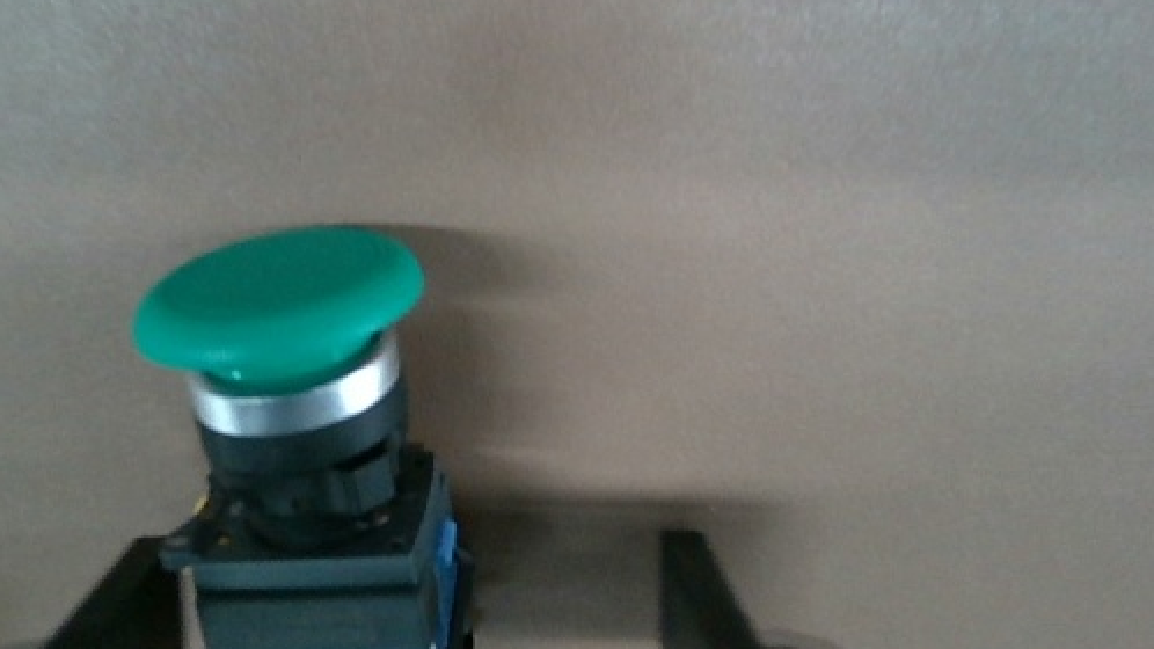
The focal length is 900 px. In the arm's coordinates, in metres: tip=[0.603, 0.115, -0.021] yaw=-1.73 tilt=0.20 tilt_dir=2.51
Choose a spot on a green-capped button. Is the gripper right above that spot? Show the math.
Green-capped button: pixel (274, 314)
Where the gripper would land: (423, 560)
Offset right in the picture ≈ -0.012 m
Offset up in the picture ≈ 0.062 m
Picture right, in the arm's axes = (cos(yaw), sin(yaw)) = (cos(-1.73), sin(-1.73)) = (-0.159, -0.987)
Picture up, in the arm's axes = (-sin(yaw), cos(yaw)) = (0.987, -0.159)
Move = offset right × picture right + offset up × picture up = -0.012 × (-0.159, -0.987) + 0.062 × (0.987, -0.159) = (0.063, 0.002) m
Goal = tip + move = (0.603, 0.115) + (0.063, 0.002) = (0.666, 0.117) m
Distance to move = √(0.063² + 0.002²) = 0.063 m
Lined up (within 0.02 m)? 0.063 ≥ 0.02, so no
